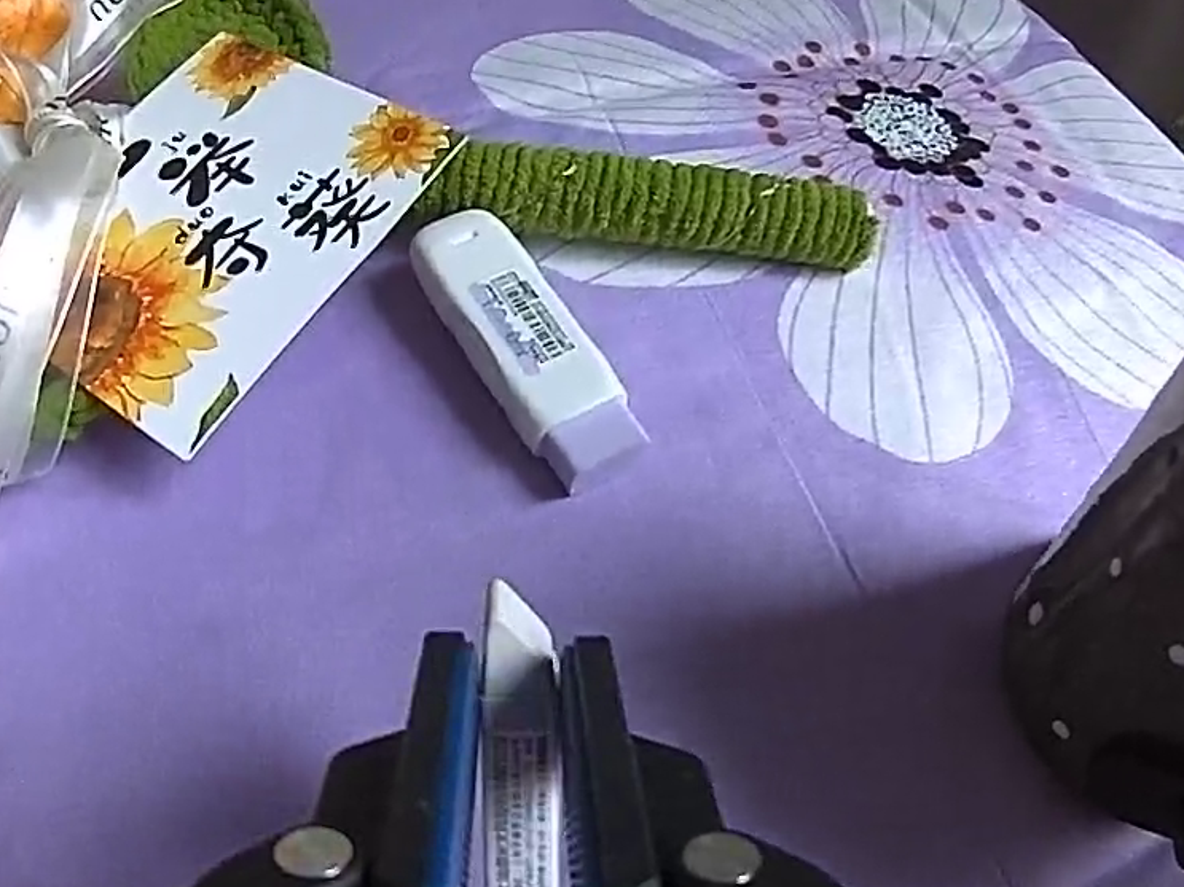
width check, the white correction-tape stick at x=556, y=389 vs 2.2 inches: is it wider Nope.
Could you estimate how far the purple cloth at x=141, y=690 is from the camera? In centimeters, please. ~18.4 centimeters.
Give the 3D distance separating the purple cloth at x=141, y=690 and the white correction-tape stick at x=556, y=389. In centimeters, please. ~10.9 centimeters.
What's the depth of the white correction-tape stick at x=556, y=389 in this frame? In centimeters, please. ~20.9 centimeters.
